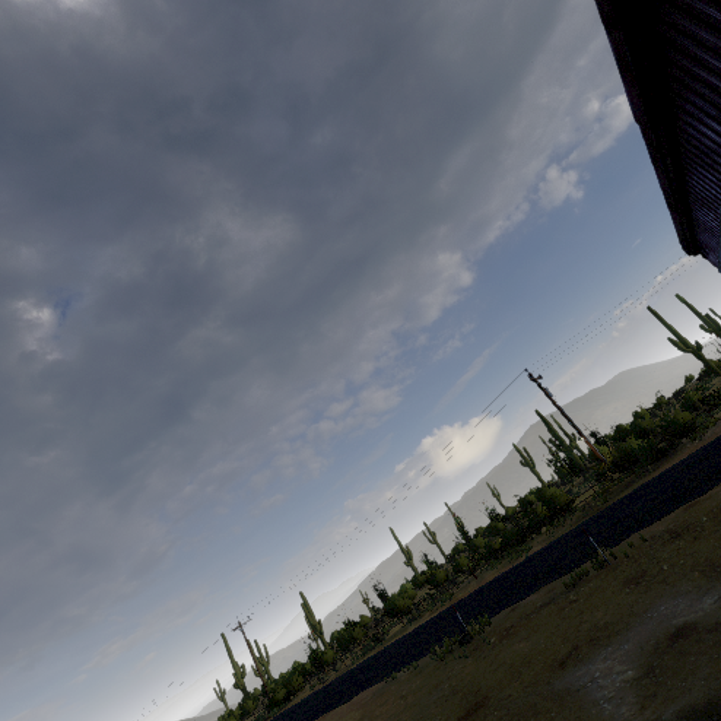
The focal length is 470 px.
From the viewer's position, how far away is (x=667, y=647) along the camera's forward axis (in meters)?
8.18

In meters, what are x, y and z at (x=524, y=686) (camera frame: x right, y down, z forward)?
(3.65, 7.11, 10.82)

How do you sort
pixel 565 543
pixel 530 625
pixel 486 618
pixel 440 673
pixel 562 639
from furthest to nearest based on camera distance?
pixel 565 543, pixel 486 618, pixel 440 673, pixel 530 625, pixel 562 639

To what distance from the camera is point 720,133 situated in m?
2.45

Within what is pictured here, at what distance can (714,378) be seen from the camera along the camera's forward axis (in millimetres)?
48748

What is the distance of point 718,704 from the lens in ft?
20.2

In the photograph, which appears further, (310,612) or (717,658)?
(310,612)

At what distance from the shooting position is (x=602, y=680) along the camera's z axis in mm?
8725

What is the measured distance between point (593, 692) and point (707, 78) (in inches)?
392

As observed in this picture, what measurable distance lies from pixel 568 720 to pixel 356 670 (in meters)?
26.9

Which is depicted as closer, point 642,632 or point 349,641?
point 642,632

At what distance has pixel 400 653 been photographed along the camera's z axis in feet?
84.0

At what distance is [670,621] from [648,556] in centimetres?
418

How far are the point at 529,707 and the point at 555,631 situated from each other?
317cm

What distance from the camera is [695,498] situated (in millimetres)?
14117

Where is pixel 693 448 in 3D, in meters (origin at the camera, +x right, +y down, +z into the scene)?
(15.95, 4.08, 22.29)

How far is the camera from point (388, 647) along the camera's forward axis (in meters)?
31.3

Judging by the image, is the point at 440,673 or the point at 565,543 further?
the point at 565,543

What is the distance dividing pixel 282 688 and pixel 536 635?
39658mm

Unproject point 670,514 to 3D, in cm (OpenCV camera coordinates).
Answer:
(964, 468, 1466)

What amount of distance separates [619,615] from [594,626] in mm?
737

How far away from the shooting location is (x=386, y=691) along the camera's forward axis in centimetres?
1988

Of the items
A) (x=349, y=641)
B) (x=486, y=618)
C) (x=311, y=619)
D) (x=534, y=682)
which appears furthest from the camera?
(x=311, y=619)
